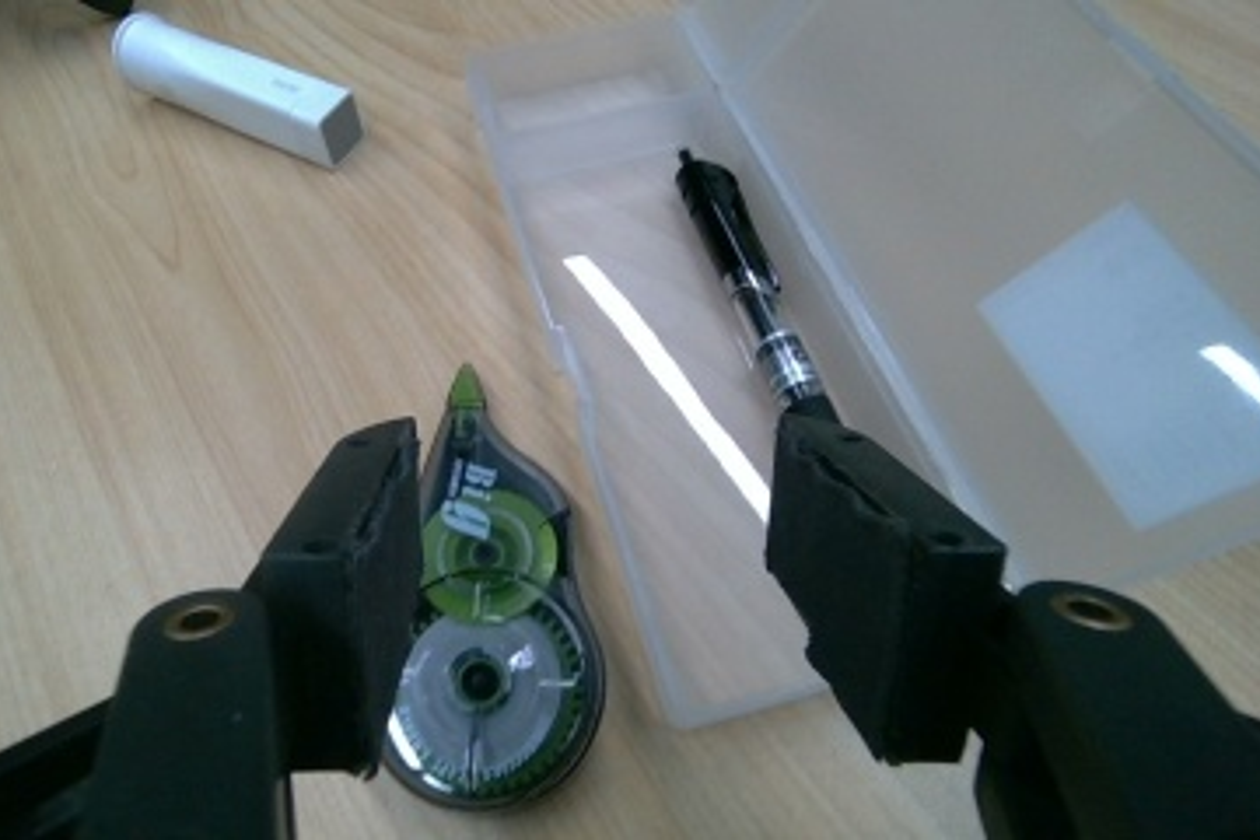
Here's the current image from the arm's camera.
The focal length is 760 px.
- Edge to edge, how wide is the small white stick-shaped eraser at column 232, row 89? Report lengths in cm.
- My estimate is 2.4 cm.
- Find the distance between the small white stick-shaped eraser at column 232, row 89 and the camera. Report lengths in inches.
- The depth is 9.6 in.
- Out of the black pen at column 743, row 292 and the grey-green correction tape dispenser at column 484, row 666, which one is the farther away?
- That's the black pen.
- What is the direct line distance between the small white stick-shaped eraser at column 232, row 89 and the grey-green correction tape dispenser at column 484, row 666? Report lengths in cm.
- Just about 20.0 cm.
